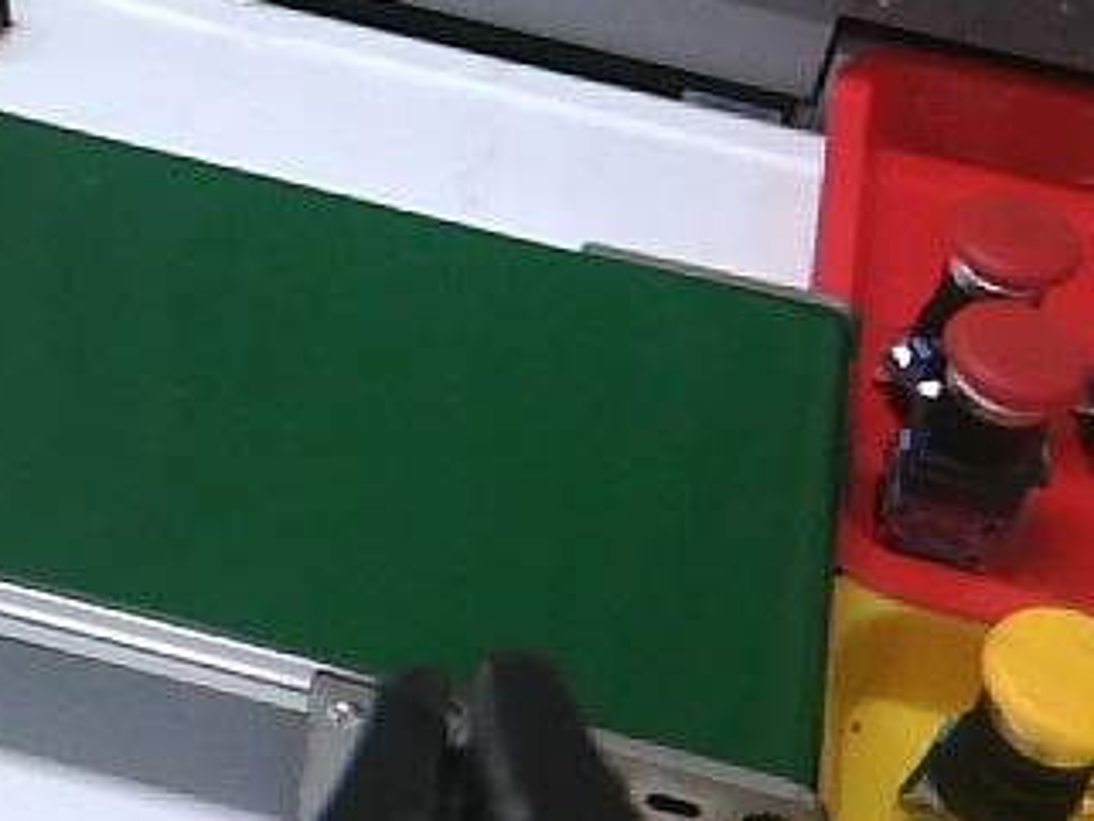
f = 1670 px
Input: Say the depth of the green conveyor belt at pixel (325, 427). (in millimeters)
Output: Maybe 407 mm.
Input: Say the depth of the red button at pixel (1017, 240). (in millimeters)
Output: Maybe 473 mm.
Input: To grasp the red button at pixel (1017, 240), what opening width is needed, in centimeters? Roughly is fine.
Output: About 4 cm.
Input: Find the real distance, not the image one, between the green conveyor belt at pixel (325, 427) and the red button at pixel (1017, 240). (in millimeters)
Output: That's roughly 206 mm.
